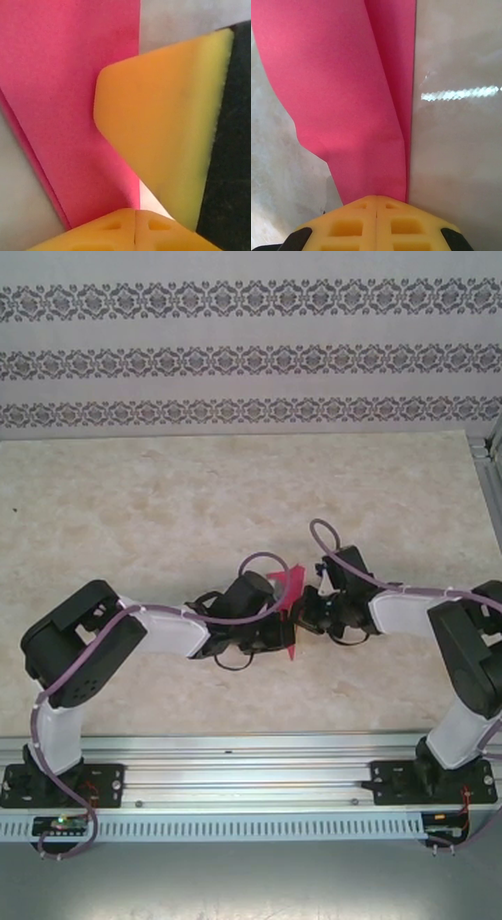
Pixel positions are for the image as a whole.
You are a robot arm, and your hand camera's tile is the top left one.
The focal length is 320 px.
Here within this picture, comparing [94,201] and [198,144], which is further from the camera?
[94,201]

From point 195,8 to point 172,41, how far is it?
0.017m

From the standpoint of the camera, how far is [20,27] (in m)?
0.070

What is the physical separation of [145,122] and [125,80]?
0.012m

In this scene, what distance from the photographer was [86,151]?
0.280 feet

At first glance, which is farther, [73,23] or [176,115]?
[73,23]

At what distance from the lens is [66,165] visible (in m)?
0.082

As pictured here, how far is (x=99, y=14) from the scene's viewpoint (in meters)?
0.083

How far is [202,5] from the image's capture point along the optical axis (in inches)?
4.28

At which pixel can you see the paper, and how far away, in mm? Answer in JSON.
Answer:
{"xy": [57, 50], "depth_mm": 77}

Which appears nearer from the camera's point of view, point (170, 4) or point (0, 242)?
point (0, 242)

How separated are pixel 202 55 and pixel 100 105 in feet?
0.119

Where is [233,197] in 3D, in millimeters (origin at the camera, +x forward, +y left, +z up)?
(49, -17, -11)

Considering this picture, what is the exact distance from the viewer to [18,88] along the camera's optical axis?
7.2 centimetres

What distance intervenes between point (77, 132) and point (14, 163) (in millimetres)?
17

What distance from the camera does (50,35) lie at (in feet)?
0.246

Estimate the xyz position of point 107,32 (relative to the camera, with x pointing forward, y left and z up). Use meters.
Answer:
(0.085, 0.005, 0.025)

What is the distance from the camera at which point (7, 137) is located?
71 mm
